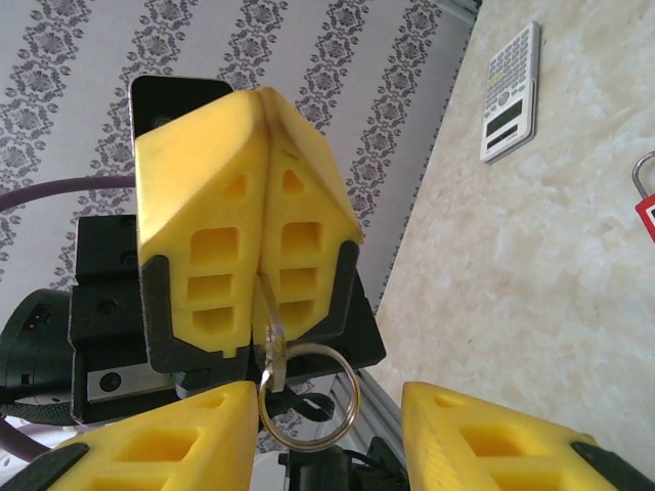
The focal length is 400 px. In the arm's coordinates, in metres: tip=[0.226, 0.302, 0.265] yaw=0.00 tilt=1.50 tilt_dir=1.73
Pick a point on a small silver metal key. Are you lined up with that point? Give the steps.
Small silver metal key: pixel (269, 343)
Where the gripper would land if it went straight down: right of the picture
Error right in the picture: about 0.002 m
Error up in the picture: about 0.010 m
Picture right, in the arm's axes = (cos(yaw), sin(yaw)) = (cos(0.00), sin(0.00)) = (1.000, 0.000)
Picture up, in the arm's axes = (-sin(yaw), cos(yaw)) = (0.000, 1.000)
Move = error right * picture right + error up * picture up = 0.002 * (1.000, 0.000) + 0.010 * (0.000, 1.000) = (0.002, 0.010) m
New position = tip + move = (0.226, 0.302) + (0.002, 0.010) = (0.228, 0.312) m
Length of the move = sqrt(0.002^2 + 0.010^2) = 0.010 m
Lined up (within 0.02 m)? 0.010 < 0.02, so yes
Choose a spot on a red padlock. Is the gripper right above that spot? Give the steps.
Red padlock: pixel (645, 199)
Where the gripper would land if it went straight down: right of the picture
Error right in the picture: about 0.042 m (measured parallel to the ground, though from here the point appears left of the landing spot)
Error up in the picture: about 0.193 m
Picture right, in the arm's axes = (cos(yaw), sin(yaw)) = (cos(0.00), sin(0.00)) = (1.000, 0.000)
Picture up, in the arm's axes = (-sin(yaw), cos(yaw)) = (0.000, 1.000)
Move = error right * picture right + error up * picture up = 0.042 * (1.000, 0.000) + 0.193 * (0.000, 1.000) = (0.042, 0.193) m
New position = tip + move = (0.226, 0.302) + (0.042, 0.193) = (0.268, 0.495) m
Length of the move = sqrt(0.042^2 + 0.193^2) = 0.198 m
Lined up (within 0.02 m)? 0.198 >= 0.02, so no
